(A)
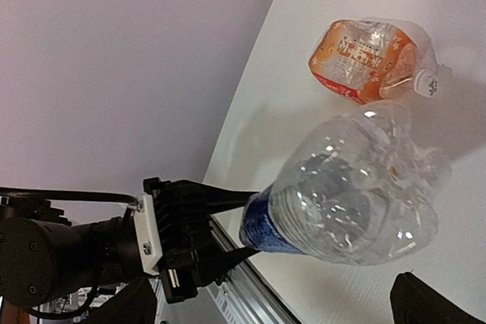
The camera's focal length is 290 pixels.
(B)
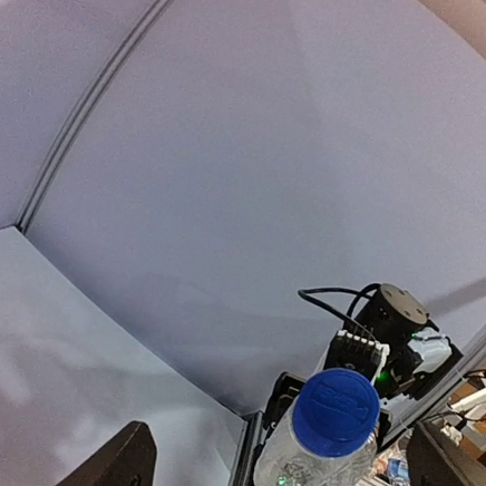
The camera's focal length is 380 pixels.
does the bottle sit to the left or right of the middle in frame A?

right

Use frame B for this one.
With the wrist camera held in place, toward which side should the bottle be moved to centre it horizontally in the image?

left

